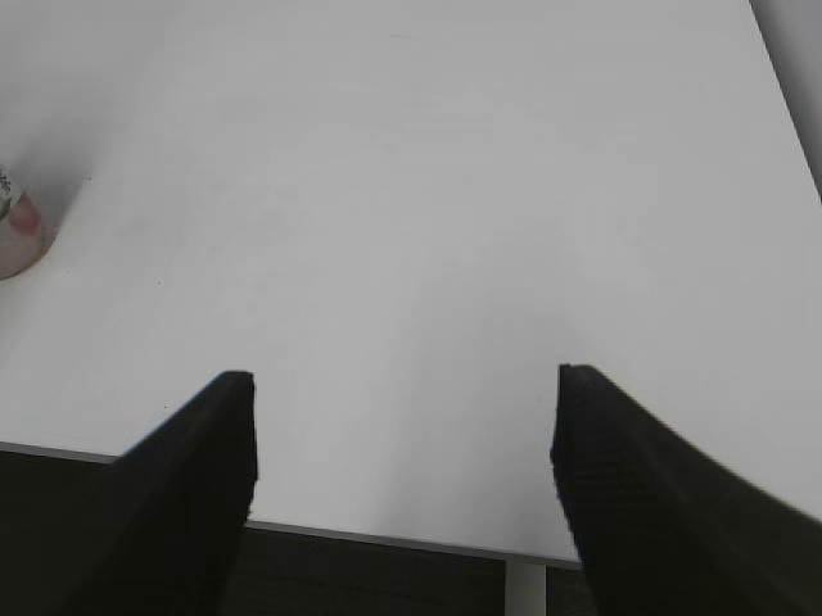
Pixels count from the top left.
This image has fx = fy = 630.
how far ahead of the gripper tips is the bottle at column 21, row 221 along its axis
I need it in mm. 274 millimeters
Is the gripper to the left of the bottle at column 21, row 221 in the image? no
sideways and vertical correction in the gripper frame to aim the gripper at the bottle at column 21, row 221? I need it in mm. 230 millimeters left / 51 millimeters down
